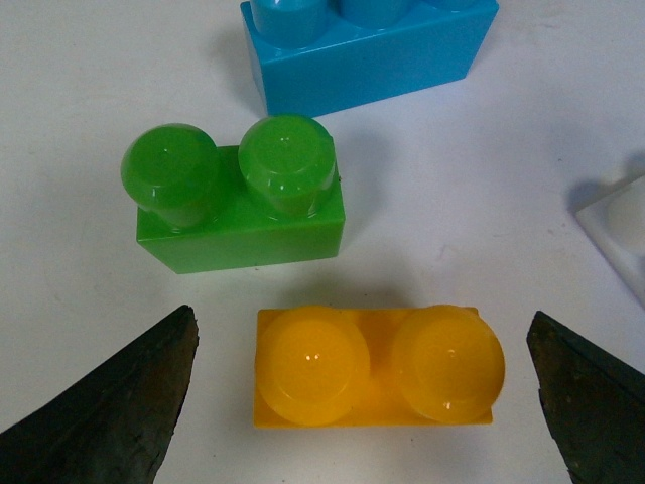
Where in the image can you see a green brick?
x=243, y=197
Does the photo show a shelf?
no
what is distance of the yellow block located at x=375, y=366 to the camera
Roughly is fine.
about 100 mm
